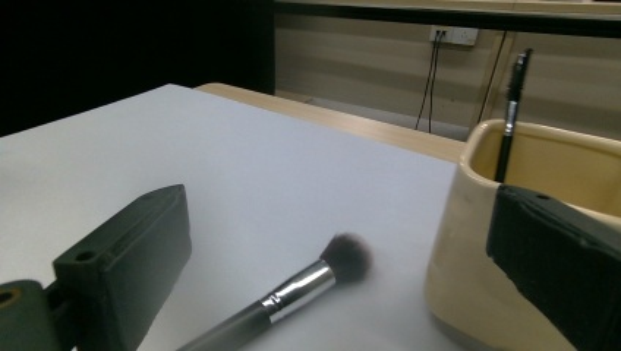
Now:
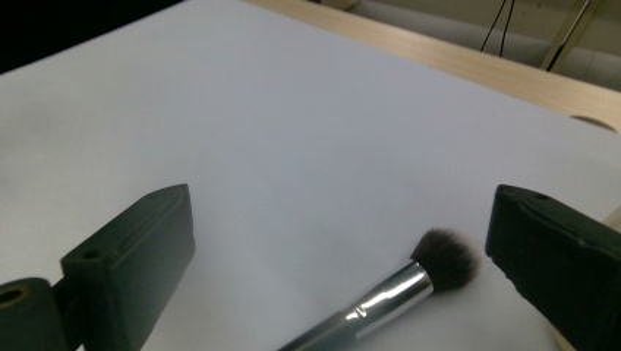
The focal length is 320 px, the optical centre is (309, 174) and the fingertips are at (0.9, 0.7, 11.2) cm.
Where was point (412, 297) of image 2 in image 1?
[317, 287]
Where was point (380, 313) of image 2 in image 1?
[291, 300]
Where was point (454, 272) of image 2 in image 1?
[354, 268]
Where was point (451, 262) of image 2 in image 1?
[351, 259]
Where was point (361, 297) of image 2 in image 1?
[277, 287]
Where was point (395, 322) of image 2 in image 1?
[306, 308]
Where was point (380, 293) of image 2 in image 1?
[291, 283]
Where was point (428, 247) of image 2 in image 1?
[333, 248]
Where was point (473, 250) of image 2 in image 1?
[369, 250]
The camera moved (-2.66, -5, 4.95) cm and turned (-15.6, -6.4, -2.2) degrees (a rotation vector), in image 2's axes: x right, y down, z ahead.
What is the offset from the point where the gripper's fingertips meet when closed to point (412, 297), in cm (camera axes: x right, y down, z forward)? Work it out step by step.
Same point in image 1: (317, 287)
Lens distortion: small
Corrected for the turn = (317, 287) rotated by (15.6, 6.4, 2.2) degrees = (349, 197)
Parallax in y = 197 - 297 = -100 px
Pixels from centre = 197 - 174 = 23 px
Depth = (focal length * move down - pixels from centre * move ahead) / parallax = (320 * (-5) - 23 * 4.95) / (-100) = (-1600 - 113.85) / (-100) = -1713.85 / (-100) = 17.1 cm
Right of the camera = (x - centre x) * depth / focal length = (412 - 309) * 17.1 / 320 = 5.5 cm
Down from the camera = (y - centre y) * depth / focal length = (297 - 174) * 17.1 / 320 = 6.6 cm
Offset = (right, down, depth) - fingertips = (5.5, 6.6, 17.1) - (0.9, 0.7, 11.2) = (4.6, 5.9, 5.9) cm
Between the fingers? no
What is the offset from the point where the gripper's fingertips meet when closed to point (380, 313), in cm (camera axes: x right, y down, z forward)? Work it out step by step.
Same point in image 1: (291, 300)
Lens distortion: small
Corrected for the turn = (291, 300) rotated by (15.6, 6.4, 2.2) degrees = (324, 207)
Parallax in y = 207 - 313 = -106 px
Pixels from centre = 207 - 174 = 33 px
Depth = (focal length * move down - pixels from centre * move ahead) / parallax = (320 * (-5) - 33 * 4.95) / (-106) = (-1600 - 163.35) / (-106) = -1763.35 / (-106) = 16.6 cm
Right of the camera = (x - centre x) * depth / focal length = (380 - 309) * 16.6 / 320 = 3.7 cm
Down from the camera = (y - centre y) * depth / focal length = (313 - 174) * 16.6 / 320 = 7.2 cm
Offset = (right, down, depth) - fingertips = (3.7, 7.2, 16.6) - (0.9, 0.7, 11.2) = (2.8, 6.5, 5.4) cm
Between the fingers? no
